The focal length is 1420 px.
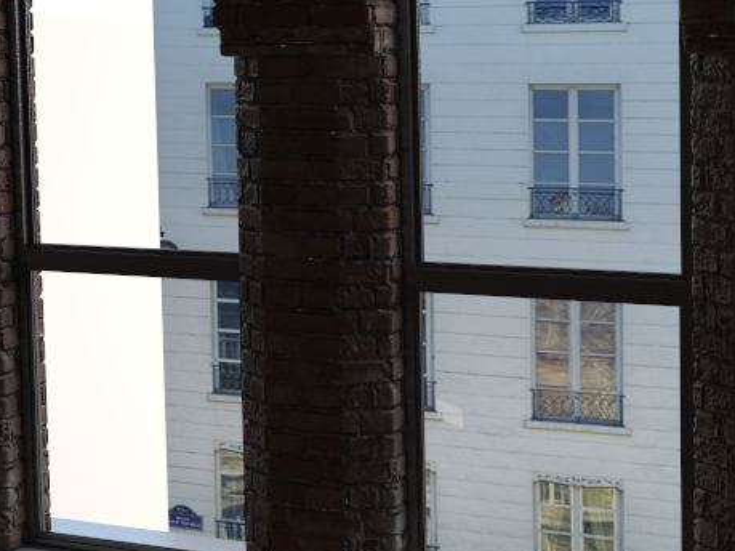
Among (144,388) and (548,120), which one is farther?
(144,388)

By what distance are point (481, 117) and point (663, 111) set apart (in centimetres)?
57

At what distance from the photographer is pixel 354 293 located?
436 centimetres

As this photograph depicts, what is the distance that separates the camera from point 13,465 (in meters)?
5.16

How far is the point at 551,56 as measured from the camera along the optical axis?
4130 millimetres

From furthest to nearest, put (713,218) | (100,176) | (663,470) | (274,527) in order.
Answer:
(100,176) > (274,527) > (663,470) > (713,218)

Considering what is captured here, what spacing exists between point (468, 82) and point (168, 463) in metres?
1.68

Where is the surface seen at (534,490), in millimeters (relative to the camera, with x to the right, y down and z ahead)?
(507, 648, 4364)

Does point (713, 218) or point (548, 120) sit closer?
point (713, 218)

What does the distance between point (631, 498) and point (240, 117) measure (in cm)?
166

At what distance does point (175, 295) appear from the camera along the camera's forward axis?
483 centimetres

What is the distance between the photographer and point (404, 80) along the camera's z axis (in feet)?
14.2

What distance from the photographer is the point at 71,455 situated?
16.8 ft

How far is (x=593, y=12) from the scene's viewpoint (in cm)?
405

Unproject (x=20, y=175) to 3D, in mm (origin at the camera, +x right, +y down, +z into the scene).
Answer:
(-1182, -351, 5023)

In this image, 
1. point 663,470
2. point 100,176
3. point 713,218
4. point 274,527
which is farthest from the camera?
point 100,176

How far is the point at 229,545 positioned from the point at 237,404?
0.48 m

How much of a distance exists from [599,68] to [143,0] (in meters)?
1.59

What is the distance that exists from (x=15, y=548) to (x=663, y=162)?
2671 mm

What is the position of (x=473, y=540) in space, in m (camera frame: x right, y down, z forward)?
(0.33, 0.81, 4.49)

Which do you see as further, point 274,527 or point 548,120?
point 274,527

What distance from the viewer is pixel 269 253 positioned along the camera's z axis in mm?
4451

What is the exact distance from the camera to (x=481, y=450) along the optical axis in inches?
174
